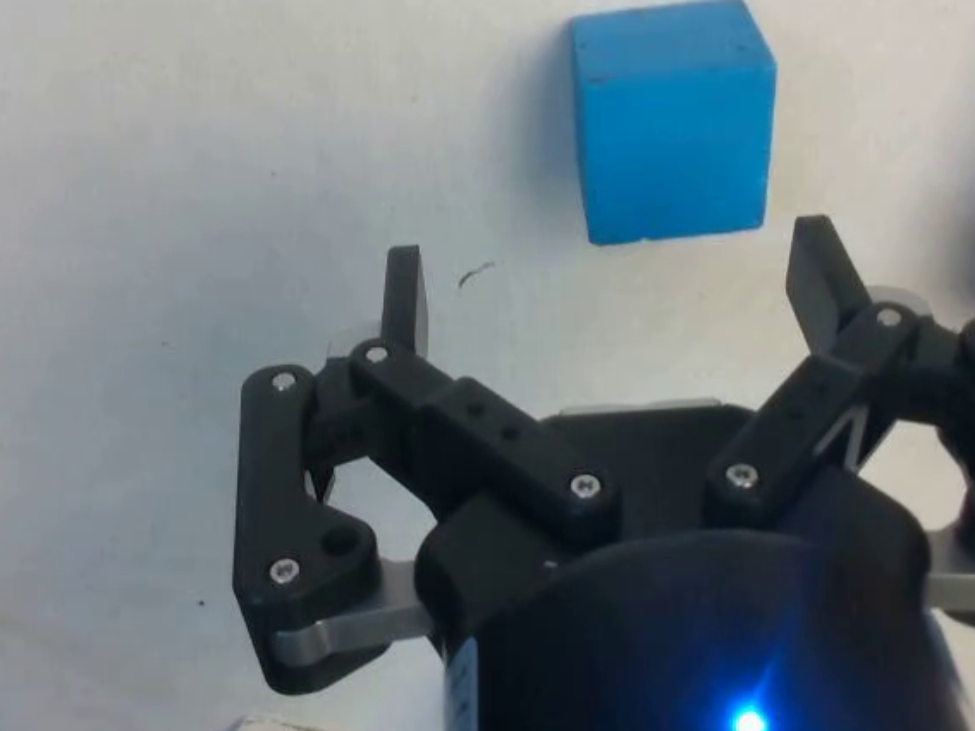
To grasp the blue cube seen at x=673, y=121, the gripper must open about 52 mm.
